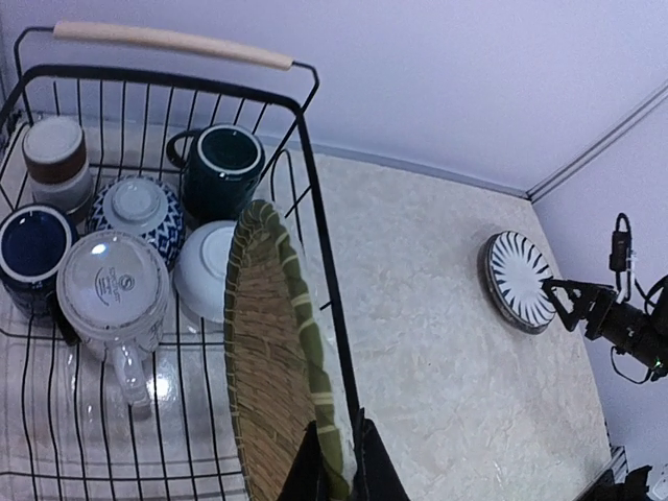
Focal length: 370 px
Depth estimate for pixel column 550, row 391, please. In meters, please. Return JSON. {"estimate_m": 0.589}
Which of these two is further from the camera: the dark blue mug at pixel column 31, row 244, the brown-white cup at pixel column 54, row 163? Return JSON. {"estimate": "brown-white cup"}
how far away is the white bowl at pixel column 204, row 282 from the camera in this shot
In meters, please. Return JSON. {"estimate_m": 0.335}
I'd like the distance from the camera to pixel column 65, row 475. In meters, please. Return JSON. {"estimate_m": 0.237}
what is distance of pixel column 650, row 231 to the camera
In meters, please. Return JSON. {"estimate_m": 0.642}
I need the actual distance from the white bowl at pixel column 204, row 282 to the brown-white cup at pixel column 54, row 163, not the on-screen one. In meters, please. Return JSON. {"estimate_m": 0.190}
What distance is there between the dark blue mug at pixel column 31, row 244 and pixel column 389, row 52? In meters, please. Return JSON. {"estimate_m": 0.482}
